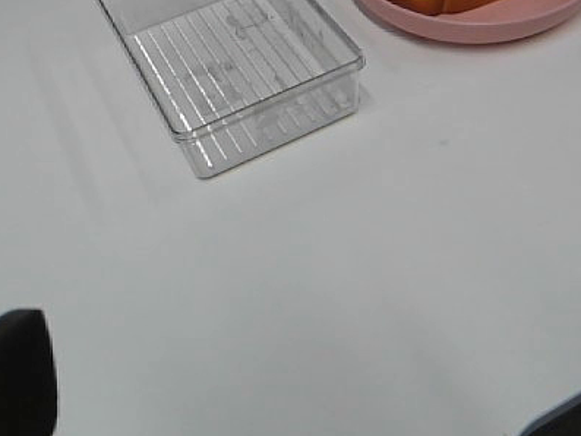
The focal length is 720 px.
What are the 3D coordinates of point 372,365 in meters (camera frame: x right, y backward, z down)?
(0.043, -0.383, 0.077)

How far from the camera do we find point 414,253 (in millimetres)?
420

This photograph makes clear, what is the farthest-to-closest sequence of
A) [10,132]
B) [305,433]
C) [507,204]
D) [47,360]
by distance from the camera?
[10,132] → [507,204] → [305,433] → [47,360]

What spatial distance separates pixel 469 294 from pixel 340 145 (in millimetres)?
137

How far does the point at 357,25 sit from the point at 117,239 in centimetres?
24.6

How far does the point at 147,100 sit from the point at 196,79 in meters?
0.04

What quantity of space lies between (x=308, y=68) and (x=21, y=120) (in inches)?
8.24

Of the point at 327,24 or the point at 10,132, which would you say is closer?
the point at 327,24

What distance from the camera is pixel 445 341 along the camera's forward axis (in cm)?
38.6

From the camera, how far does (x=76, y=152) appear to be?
0.50m

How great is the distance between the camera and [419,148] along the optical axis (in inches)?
18.44

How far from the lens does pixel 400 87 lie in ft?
1.66

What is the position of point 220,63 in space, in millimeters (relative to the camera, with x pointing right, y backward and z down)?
(-53, -542, -117)

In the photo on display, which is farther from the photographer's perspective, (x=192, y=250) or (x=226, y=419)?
(x=192, y=250)

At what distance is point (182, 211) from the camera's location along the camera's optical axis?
1.514 ft

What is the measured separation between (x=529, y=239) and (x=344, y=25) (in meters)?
0.23

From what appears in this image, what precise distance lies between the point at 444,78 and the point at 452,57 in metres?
0.02

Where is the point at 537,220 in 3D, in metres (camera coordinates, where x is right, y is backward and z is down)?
(0.147, -0.424, 0.001)

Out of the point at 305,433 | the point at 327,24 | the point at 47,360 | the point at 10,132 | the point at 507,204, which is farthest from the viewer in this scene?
the point at 10,132

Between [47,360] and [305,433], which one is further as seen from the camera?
[305,433]

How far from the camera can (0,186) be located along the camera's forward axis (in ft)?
1.62

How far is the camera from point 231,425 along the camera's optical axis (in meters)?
0.37

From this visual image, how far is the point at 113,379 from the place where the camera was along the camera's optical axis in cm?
39.8
